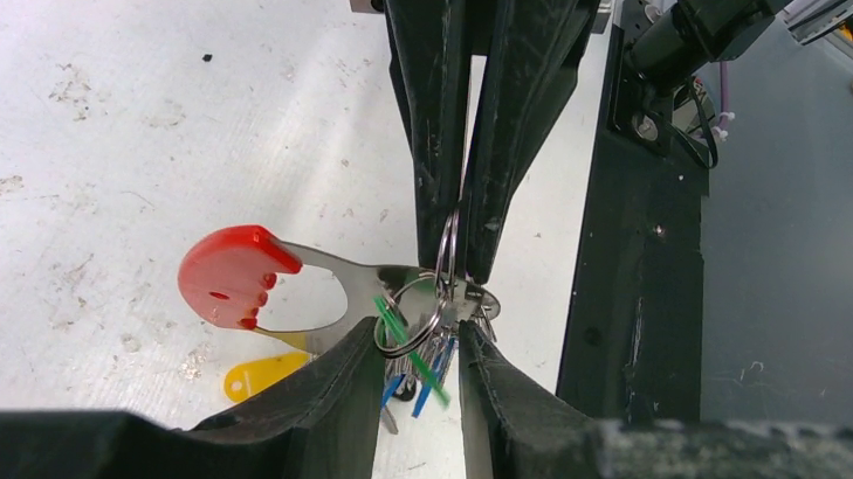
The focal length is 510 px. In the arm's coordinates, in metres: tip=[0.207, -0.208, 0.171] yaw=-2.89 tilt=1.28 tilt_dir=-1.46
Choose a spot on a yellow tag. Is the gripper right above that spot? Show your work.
Yellow tag: pixel (260, 373)
Going straight down, the gripper lands at: (420, 328)
Error right in the picture ≈ -0.032 m
Error up in the picture ≈ 0.009 m (measured parallel to the ground, though from here the point appears below the landing spot)
Picture right, in the arm's axes = (cos(yaw), sin(yaw)) = (cos(-2.89), sin(-2.89)) = (-0.969, -0.249)
Picture up, in the arm's axes = (-sin(yaw), cos(yaw)) = (0.249, -0.969)
Move = error right * picture right + error up * picture up = -0.032 * (-0.969, -0.249) + 0.009 * (0.249, -0.969) = (0.033, -0.001) m
Target = tip + move = (0.207, -0.208) + (0.033, -0.001) = (0.240, -0.209) m
Length of the move = sqrt(0.033^2 + (-0.001)^2) = 0.033 m
Lined up (within 0.02 m)? 0.033 >= 0.02, so no
